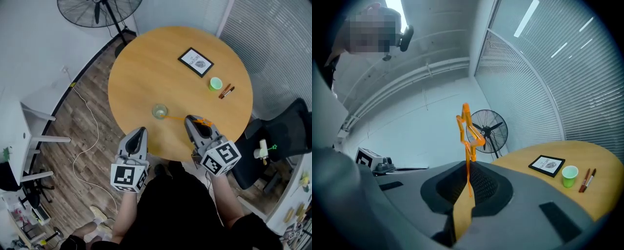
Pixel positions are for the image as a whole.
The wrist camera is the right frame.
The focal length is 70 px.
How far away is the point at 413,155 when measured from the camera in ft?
4.62

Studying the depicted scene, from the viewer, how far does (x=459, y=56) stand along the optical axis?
1.60 metres

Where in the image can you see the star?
[468,129]

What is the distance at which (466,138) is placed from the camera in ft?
5.25

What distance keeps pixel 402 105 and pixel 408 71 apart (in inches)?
36.45

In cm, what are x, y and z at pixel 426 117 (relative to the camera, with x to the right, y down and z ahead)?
(-98.5, -16.7, 160.0)

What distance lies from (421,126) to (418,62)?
1.64 m

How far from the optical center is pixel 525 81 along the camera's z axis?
0.63 m

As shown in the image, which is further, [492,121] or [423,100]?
[423,100]

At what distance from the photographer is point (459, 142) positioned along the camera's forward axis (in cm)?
157.2

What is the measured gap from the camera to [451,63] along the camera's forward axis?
55.06 inches

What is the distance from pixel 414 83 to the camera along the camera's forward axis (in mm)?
1722

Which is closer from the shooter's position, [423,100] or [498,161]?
[498,161]

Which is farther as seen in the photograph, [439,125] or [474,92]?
[474,92]

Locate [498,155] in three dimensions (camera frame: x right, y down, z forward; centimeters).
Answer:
(54.7, 57.8, 126.7)

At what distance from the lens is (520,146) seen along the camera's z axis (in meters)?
1.02

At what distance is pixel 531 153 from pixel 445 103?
180.4 centimetres

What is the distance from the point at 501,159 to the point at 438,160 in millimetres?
1327
